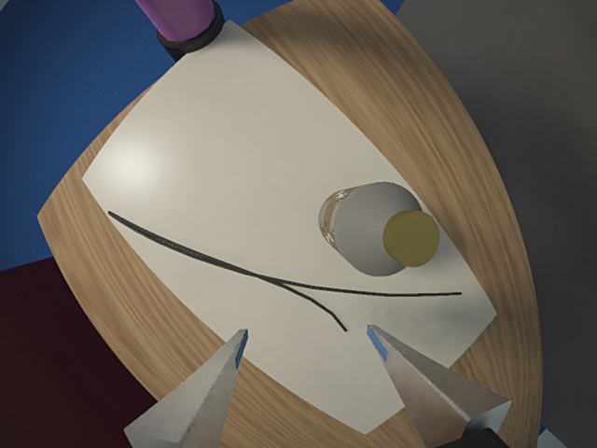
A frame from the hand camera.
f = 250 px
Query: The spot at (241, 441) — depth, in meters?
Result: approx. 0.301 m
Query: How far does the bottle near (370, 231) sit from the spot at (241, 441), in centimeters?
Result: approx. 40.7 cm
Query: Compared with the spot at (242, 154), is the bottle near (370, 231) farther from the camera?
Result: nope
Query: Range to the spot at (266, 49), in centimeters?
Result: approx. 25.5 cm
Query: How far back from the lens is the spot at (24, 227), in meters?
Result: approx. 0.976 m
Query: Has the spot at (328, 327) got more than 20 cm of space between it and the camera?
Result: yep
